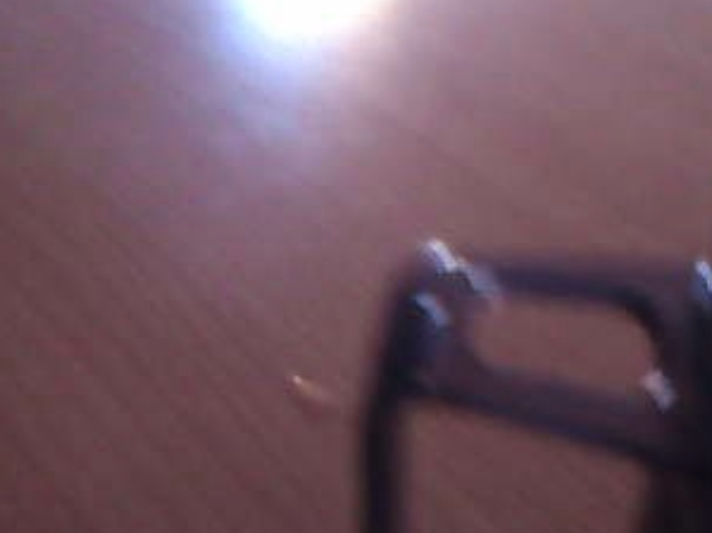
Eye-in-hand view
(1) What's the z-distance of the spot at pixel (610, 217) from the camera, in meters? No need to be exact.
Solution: About 0.26 m.
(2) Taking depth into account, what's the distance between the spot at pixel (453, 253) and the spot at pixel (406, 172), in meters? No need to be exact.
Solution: I get 0.03 m.
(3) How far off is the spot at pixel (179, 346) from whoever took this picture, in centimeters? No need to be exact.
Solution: Approximately 21 cm.
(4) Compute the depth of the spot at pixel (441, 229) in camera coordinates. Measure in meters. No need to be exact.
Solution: About 0.25 m from the camera.
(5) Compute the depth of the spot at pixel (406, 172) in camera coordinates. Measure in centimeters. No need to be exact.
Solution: The spot at pixel (406, 172) sits about 27 cm away.
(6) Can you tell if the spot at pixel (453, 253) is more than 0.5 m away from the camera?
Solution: No.
